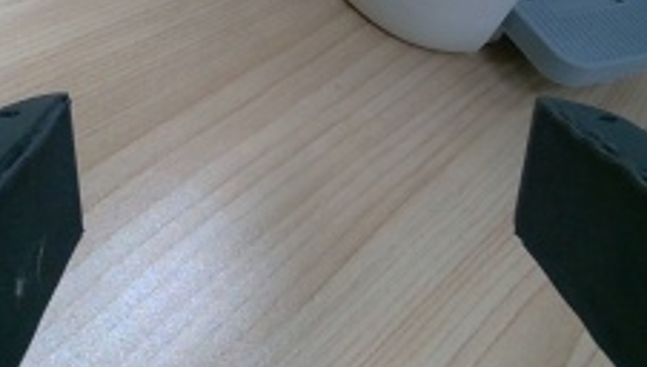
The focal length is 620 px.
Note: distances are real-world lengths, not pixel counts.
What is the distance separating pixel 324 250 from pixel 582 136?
110 mm

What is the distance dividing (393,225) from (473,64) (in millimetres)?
89

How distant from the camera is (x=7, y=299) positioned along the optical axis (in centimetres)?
7.8

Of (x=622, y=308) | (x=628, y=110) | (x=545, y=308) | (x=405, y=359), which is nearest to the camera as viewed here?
(x=622, y=308)

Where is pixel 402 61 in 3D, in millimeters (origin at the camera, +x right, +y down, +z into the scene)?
(30, -49, 248)

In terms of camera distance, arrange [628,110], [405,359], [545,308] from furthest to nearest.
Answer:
[628,110] > [545,308] > [405,359]

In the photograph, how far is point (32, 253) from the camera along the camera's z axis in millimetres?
86

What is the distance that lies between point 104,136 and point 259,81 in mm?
60

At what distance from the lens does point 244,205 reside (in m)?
0.20

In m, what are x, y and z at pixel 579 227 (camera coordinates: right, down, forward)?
(0.038, 0.006, 0.097)

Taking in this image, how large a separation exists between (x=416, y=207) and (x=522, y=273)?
39mm

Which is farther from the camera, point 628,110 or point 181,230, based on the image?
point 628,110

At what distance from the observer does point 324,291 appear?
0.616 ft

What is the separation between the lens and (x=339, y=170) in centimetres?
21.2

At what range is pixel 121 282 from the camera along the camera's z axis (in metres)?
0.17

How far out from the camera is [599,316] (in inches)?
3.70

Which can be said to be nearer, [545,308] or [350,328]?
[350,328]

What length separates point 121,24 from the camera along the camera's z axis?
222mm

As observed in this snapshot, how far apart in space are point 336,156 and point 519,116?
8.0 cm

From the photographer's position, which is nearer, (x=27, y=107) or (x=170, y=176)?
(x=27, y=107)

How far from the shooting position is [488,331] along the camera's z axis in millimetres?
195

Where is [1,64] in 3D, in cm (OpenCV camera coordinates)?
(-11.0, -4.1, 19.9)

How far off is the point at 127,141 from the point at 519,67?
162 mm
